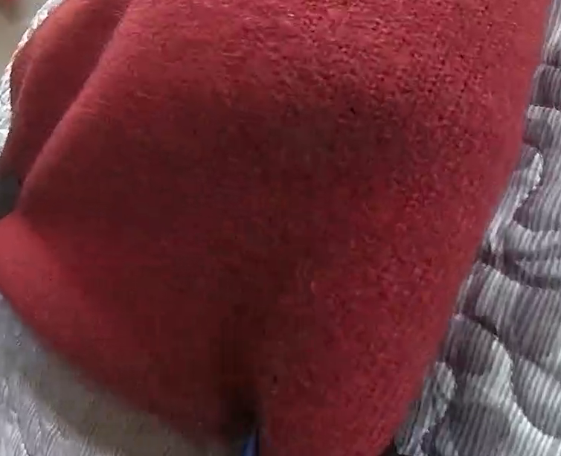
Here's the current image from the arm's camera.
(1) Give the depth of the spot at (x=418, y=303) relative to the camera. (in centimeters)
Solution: 9.5cm.
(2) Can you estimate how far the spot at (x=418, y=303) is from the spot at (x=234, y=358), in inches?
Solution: 2.1in.
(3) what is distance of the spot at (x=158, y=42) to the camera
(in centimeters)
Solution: 11.5cm.
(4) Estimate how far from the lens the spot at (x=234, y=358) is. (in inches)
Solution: 4.8in.
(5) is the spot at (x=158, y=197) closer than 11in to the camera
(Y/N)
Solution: Y.
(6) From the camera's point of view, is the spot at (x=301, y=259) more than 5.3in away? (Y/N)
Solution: N.
